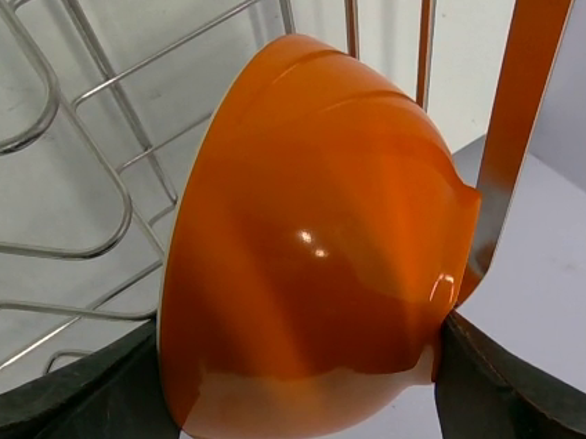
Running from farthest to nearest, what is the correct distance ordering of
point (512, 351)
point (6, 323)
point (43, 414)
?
point (512, 351), point (6, 323), point (43, 414)

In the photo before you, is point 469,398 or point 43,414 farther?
point 469,398

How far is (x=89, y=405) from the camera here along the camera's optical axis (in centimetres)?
8.6

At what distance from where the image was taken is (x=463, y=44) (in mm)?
290

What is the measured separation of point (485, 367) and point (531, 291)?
0.286 metres

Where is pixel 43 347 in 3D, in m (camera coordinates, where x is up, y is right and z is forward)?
(-0.054, -0.105, 0.234)

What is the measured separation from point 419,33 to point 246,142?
0.185 meters

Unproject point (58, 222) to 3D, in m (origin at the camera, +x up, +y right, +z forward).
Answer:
(-0.002, -0.089, 0.214)

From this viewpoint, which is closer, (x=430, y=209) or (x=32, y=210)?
(x=430, y=209)

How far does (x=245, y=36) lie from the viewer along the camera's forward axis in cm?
20.4

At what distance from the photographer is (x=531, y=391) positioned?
8.3cm

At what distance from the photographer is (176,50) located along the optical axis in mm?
193

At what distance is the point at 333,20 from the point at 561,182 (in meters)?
0.267

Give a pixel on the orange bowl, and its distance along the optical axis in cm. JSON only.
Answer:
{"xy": [306, 251], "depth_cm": 10.4}

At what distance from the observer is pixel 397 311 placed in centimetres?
11.2

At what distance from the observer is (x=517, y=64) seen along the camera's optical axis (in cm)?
13.1

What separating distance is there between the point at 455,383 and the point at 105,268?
0.174 meters

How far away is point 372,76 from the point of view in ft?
0.425
